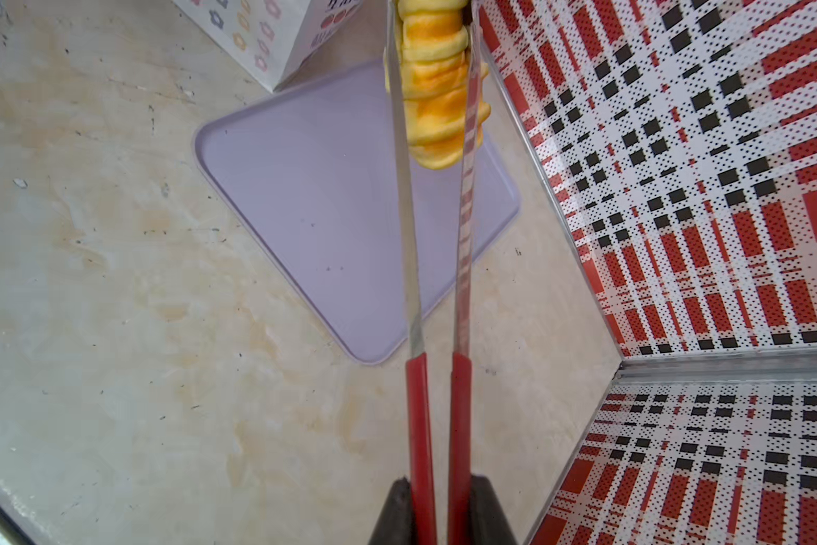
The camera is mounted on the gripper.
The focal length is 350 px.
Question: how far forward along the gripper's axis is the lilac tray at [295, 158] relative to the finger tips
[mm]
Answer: About 335mm along the axis.

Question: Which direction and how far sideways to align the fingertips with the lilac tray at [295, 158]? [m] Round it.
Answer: That's 0.15m to the left.

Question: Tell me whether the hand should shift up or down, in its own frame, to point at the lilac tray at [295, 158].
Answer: It's up in the gripper's frame.

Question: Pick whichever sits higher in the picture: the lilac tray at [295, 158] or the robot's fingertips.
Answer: In the picture, the lilac tray at [295, 158] appears higher than the robot's fingertips.

